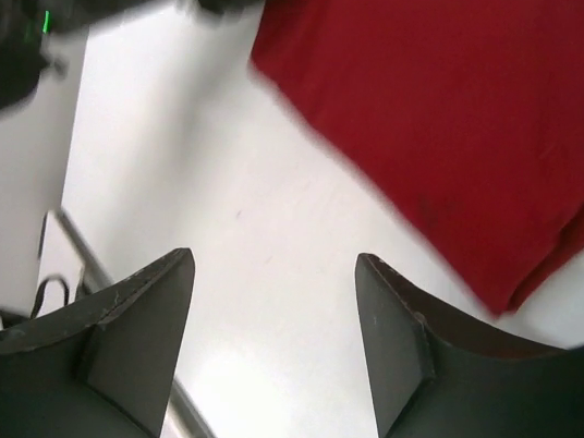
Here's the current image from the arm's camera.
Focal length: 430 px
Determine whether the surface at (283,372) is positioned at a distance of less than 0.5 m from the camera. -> yes
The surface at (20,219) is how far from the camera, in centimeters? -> I'd say 75.4 cm.
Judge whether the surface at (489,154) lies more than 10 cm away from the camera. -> yes
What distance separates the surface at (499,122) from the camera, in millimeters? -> The camera is 211 mm from the surface at (499,122).
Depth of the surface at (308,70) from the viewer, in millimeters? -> Roughly 304 mm from the viewpoint.
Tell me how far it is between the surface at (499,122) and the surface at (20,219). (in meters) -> It's about 0.803 m.
